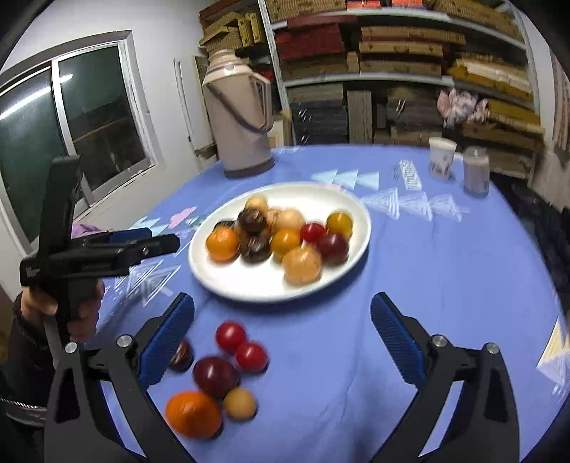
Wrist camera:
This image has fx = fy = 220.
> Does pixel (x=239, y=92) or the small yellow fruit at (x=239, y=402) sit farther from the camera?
pixel (x=239, y=92)
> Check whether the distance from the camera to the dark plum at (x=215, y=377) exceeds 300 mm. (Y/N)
N
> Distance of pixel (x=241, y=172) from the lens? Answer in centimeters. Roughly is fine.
59 cm
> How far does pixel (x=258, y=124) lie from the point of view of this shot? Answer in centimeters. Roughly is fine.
54 cm
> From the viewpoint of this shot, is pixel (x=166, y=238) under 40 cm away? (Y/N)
Y
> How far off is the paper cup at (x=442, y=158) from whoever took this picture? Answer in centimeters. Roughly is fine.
38 cm
